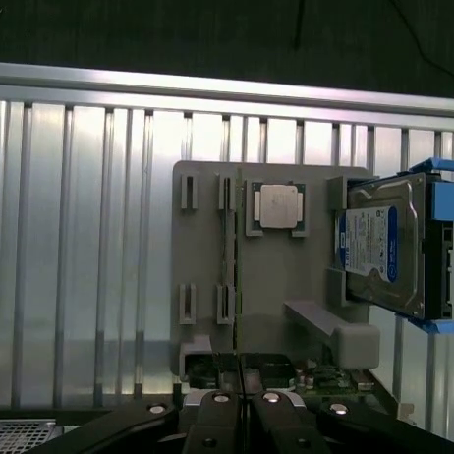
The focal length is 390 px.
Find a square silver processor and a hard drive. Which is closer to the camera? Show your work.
Square silver processor: at (277, 202), depth ≈ 38.7 cm
Hard drive: at (395, 225), depth ≈ 29.2 cm
Compare the depths: 29.2 < 38.7
Answer: hard drive
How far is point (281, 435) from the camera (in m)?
0.09
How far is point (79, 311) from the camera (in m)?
0.39
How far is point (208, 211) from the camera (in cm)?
39.3
